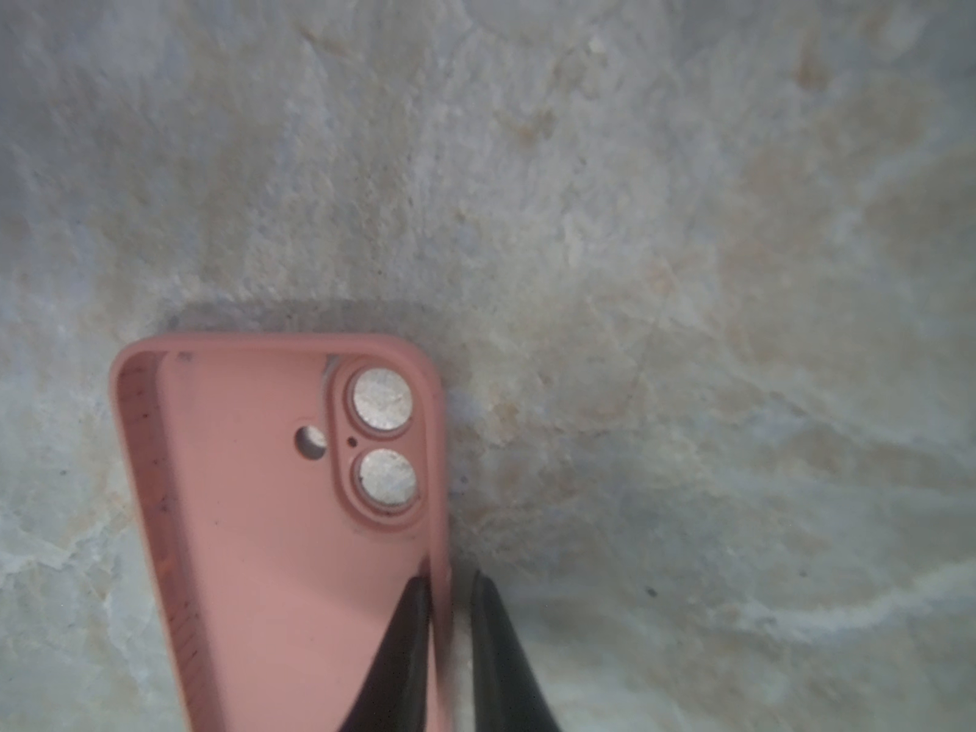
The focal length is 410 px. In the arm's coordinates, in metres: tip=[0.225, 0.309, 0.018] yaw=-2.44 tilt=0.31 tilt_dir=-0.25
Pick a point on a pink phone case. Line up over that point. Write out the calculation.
Pink phone case: at (283, 562)
Spot straight below the gripper: (445, 601)
Gap right in the image ≈ -0.042 m
Gap up in the image ≈ 0.003 m
Image right, in the arm's axes = (cos(yaw), sin(yaw)) = (cos(-2.44), sin(-2.44)) = (-0.764, -0.645)
Image up, in the arm's axes = (-sin(yaw), cos(yaw)) = (0.645, -0.764)
Move = gap right × image right + gap up × image up = -0.042 × (-0.764, -0.645) + 0.003 × (0.645, -0.764) = (0.034, 0.025) m
Target = tip + move = (0.225, 0.309) + (0.034, 0.025) = (0.259, 0.334) m
Length of the move = √(0.034² + 0.025²) = 0.042 m
Already lined up (within 0.02 m)? 0.042 ≥ 0.02, so no
